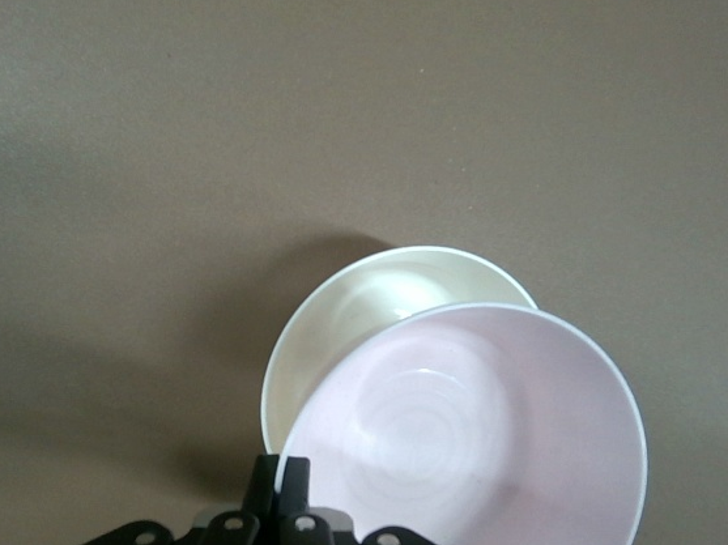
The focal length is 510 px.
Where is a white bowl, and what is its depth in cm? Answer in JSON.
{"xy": [480, 428], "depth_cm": 19.3}
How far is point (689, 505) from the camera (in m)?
0.271
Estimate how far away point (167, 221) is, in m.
0.202
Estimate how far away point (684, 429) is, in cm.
26.4
